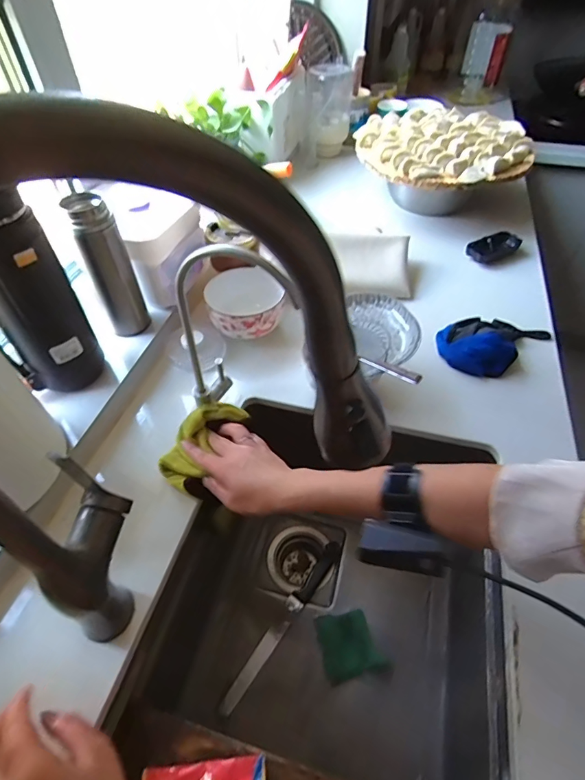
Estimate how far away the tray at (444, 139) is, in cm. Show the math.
Endpoints: (354, 142), (533, 148)
Physical size ≈ 37.9 cm
Size in pixels = √((533 − 354)² + (148 − 142)²) = 179 px
Focal length ≈ 420 px
Depth = focal length × physical size / size in pixels = 420 × 37.9 / 179 = 88.9 cm
